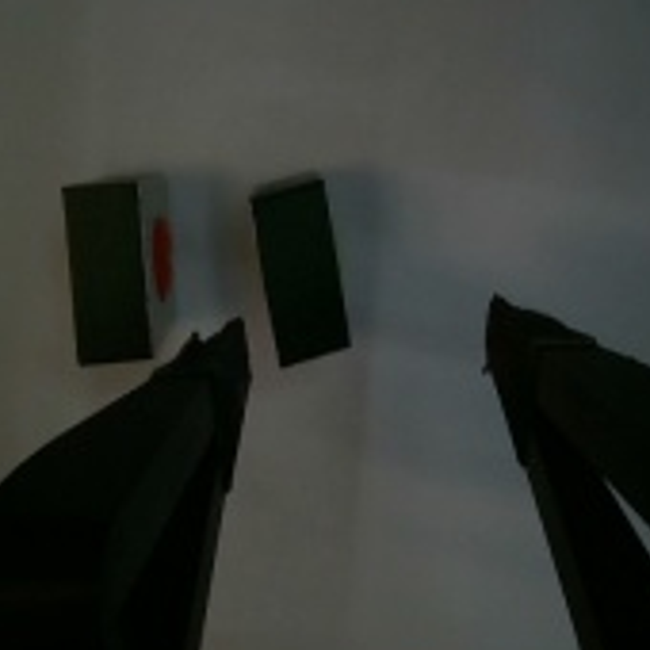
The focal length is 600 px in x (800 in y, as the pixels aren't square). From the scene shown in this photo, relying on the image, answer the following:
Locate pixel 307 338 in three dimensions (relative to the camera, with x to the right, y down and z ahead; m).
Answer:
(-0.005, 0.003, 0.175)

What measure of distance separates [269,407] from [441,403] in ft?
0.199

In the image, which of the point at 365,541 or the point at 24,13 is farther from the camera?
the point at 365,541

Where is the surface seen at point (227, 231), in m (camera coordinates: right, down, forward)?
(-0.032, -0.023, 0.199)

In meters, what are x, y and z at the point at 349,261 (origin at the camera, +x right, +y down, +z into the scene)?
(0.008, -0.016, 0.203)

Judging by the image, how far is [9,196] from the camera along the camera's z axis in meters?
0.193

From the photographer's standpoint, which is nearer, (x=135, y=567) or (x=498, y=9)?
(x=135, y=567)

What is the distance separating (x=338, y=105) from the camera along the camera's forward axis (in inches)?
7.62

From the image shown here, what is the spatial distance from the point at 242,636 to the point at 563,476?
0.145 m

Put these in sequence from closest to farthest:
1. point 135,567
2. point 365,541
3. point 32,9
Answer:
point 135,567 < point 32,9 < point 365,541

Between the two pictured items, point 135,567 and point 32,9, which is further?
point 32,9

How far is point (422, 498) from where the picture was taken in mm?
219

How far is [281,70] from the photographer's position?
19.1cm

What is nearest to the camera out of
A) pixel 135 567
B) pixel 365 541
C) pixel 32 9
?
pixel 135 567

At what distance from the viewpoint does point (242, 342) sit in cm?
14.1

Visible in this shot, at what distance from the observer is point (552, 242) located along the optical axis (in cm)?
20.5

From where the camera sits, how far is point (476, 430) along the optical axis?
8.49 inches

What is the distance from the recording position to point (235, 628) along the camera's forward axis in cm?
22.3

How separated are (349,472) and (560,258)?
93 millimetres

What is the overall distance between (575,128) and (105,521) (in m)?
0.181

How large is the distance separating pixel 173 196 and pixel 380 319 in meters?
0.076

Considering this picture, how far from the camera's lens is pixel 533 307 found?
20.9cm

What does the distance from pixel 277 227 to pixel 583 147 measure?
0.110 m
